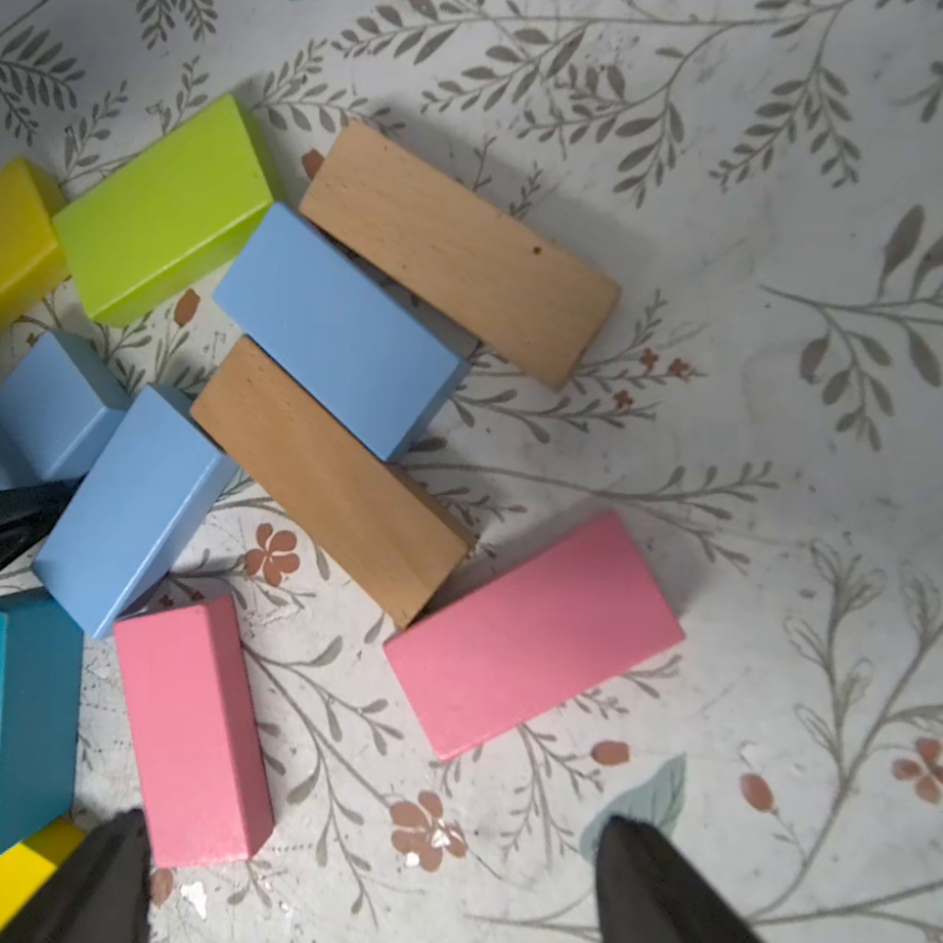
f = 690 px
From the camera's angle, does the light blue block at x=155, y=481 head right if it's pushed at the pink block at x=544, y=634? Yes
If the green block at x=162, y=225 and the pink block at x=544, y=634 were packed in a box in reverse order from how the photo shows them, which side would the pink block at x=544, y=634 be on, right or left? Left
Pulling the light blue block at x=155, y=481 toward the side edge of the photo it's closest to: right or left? Left
